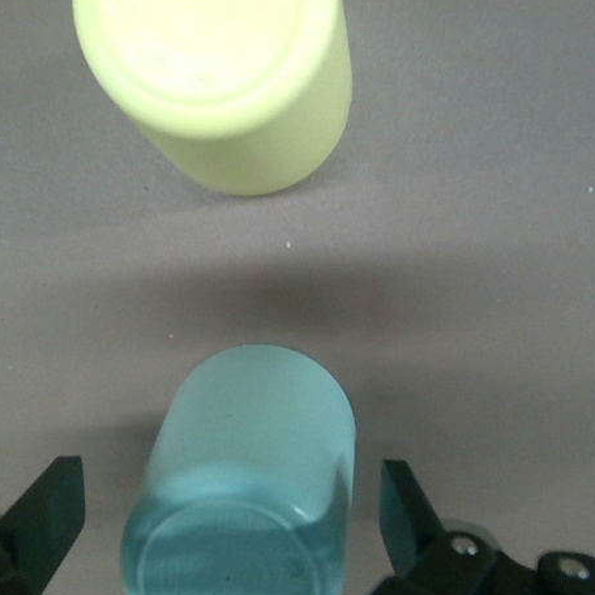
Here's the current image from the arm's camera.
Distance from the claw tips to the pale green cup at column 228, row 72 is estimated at 12.0 cm.
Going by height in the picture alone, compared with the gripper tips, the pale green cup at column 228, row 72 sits higher.
